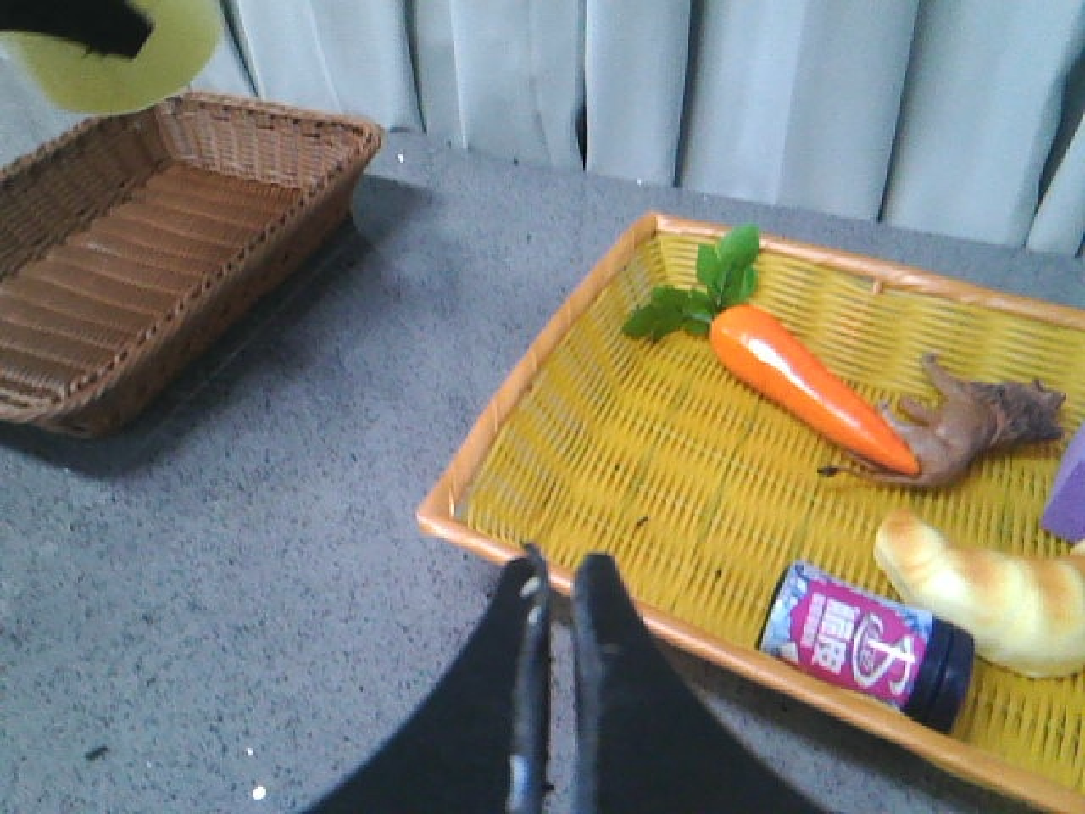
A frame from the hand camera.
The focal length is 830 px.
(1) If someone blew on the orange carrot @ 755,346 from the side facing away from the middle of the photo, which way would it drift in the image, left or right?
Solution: left
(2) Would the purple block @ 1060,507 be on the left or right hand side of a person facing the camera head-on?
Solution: left
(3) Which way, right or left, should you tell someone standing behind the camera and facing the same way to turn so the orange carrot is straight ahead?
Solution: right
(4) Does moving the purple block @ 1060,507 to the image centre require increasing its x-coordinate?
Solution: no
